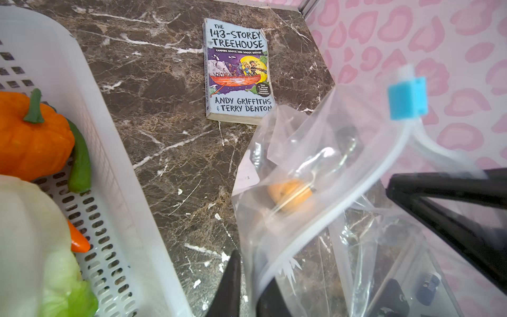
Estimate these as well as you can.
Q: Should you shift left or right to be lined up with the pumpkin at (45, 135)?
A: Left for the pumpkin at (45, 135).
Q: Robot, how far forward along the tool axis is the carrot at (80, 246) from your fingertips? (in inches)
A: About 2.6 in along the axis.
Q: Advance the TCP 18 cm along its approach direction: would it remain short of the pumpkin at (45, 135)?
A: no
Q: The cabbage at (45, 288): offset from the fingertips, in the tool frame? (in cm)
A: Move 14.3 cm left, 4.7 cm down and 1.4 cm forward.
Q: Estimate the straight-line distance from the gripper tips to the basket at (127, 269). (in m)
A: My estimate: 0.197 m.
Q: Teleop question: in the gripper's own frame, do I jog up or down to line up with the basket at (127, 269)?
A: For pointing at the basket at (127, 269), the required vertical shift in the gripper's own frame is down.
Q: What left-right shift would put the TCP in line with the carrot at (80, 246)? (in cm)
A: Probably 17.0 cm left.
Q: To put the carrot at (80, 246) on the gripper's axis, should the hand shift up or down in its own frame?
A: For pointing at the carrot at (80, 246), the required vertical shift in the end effector's frame is down.
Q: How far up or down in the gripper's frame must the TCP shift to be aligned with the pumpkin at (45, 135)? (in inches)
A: It's 1.3 in up in the gripper's frame.
